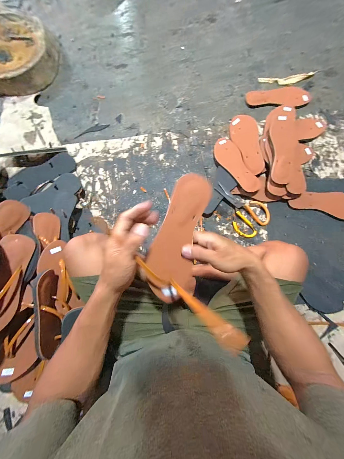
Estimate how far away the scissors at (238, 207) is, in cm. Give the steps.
Opposite edges: (214, 189), (270, 217)
True span parallel to the image plane ≈ 22.6 cm
Span in the image = √((270 - 214)² + (217 - 189)²) = 63 px
Focal length ≈ 170 px
Distance = focal length × true span / span in the image = 170 × 22.6 / 63 = 61.0 cm
